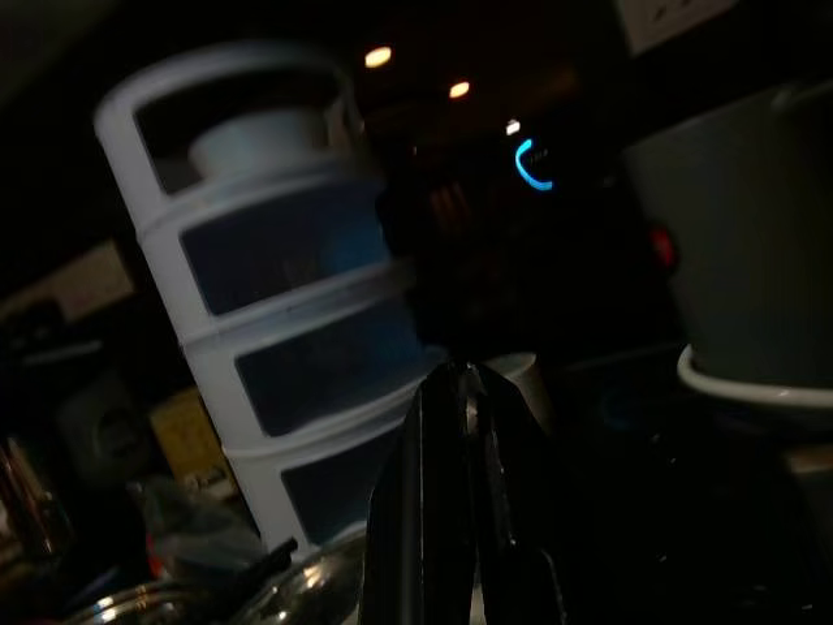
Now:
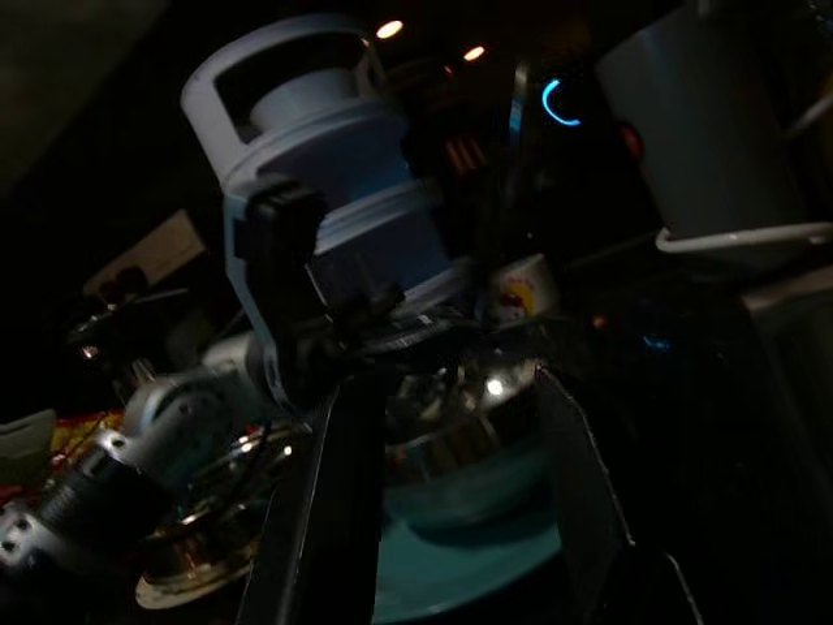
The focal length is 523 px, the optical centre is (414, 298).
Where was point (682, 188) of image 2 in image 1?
[723, 315]
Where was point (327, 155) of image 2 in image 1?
[278, 221]
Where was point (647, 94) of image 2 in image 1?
[691, 196]
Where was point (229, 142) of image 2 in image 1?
[149, 189]
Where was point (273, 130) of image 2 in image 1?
[212, 181]
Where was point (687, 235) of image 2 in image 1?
[722, 373]
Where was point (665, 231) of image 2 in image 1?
[690, 351]
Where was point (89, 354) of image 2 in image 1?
out of view
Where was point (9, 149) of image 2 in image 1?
out of view
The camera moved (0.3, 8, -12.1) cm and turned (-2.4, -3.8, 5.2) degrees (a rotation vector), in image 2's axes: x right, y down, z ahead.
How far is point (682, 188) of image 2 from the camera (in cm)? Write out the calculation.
Match in image 1: (723, 315)
Lens distortion: small
Without the rotation = (723, 315) rotated by (2.4, 3.8, -5.2) degrees = (771, 262)
Disparity in x = 771 - 682 = 89 px
Pixels from centre = 771 - 414 = 357 px
Depth = (focal length * move right - pixels from centre * move ahead) / disparity = (523 * 0.3 - 357 * (-12.1)) / 89 = (156.9 - (-4319.7)) / 89 = 4476.6 / 89 = 50.3 cm
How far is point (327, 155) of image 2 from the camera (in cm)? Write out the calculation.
Match in image 1: (278, 221)
Lens distortion: small
Without the rotation = (278, 221) rotated by (2.4, 3.8, -5.2) degrees = (306, 211)
Disparity in y = 211 - 155 = 56 px
Pixels from centre = 211 - 298 = -87 px
Depth = (focal length * move down - pixels from centre * move ahead) / disparity = (523 * 8 - (-87) * (-12.1)) / 56 = (4184 - 1052.7) / 56 = 3131.3 / 56 = 55.9 cm
